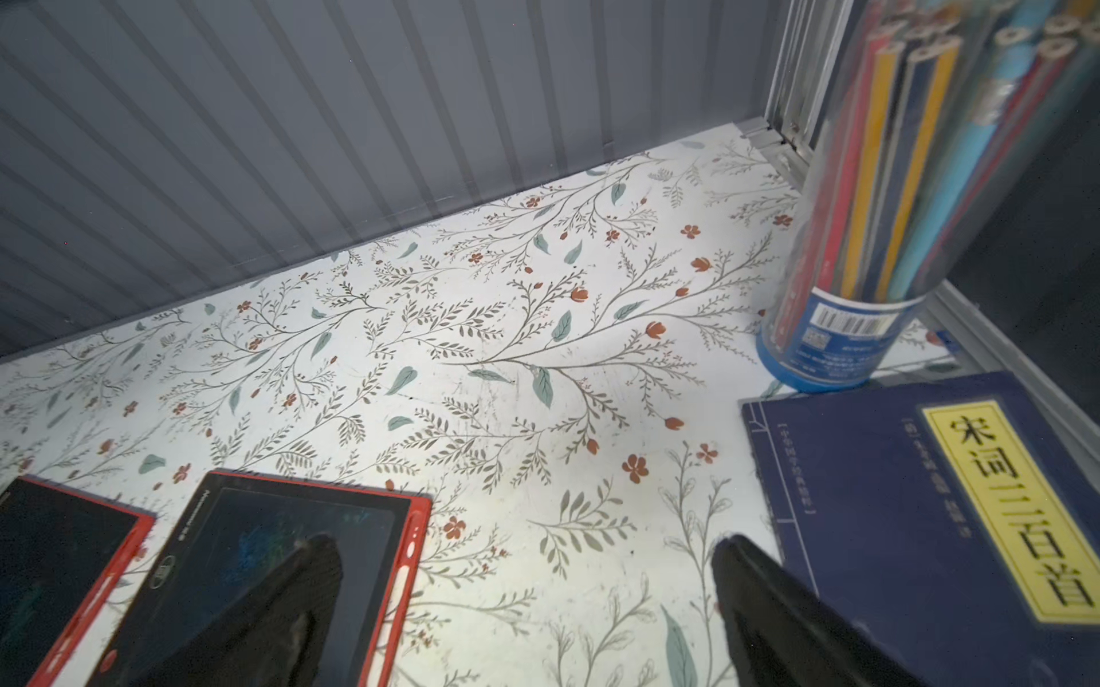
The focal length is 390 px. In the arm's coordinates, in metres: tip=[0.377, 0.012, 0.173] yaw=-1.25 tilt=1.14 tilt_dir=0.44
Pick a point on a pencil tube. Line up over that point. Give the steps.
Pencil tube: pixel (888, 212)
Going straight down, the gripper lands at: (606, 615)
Error right in the picture ≈ 0.143 m
Error up in the picture ≈ 0.115 m
Picture right, in the arm's axes = (cos(yaw), sin(yaw)) = (cos(-1.25), sin(-1.25)) = (0.315, -0.949)
Picture up, in the arm's axes = (-sin(yaw), cos(yaw)) = (0.949, 0.315)
Move = error right × picture right + error up × picture up = 0.143 × (0.315, -0.949) + 0.115 × (0.949, 0.315) = (0.154, -0.099) m
Target = tip + move = (0.377, 0.012) + (0.154, -0.099) = (0.531, -0.087) m
Length of the move = √(0.154² + (-0.099)²) = 0.183 m
Lined up already (within 0.02 m)? 0.183 ≥ 0.02, so no
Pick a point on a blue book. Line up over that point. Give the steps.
Blue book: pixel (929, 505)
Going straight down, the gripper lands at: (606, 615)
Error right in the picture ≈ 0.168 m
Error up in the picture ≈ 0.039 m
Picture right, in the arm's axes = (cos(yaw), sin(yaw)) = (cos(-1.25), sin(-1.25)) = (0.315, -0.949)
Picture up, in the arm's axes = (-sin(yaw), cos(yaw)) = (0.949, 0.315)
Move = error right × picture right + error up × picture up = 0.168 × (0.315, -0.949) + 0.039 × (0.949, 0.315) = (0.090, -0.147) m
Target = tip + move = (0.377, 0.012) + (0.090, -0.147) = (0.467, -0.135) m
Length of the move = √(0.090² + (-0.147)²) = 0.172 m
Lined up already (within 0.02 m)? 0.172 ≥ 0.02, so no
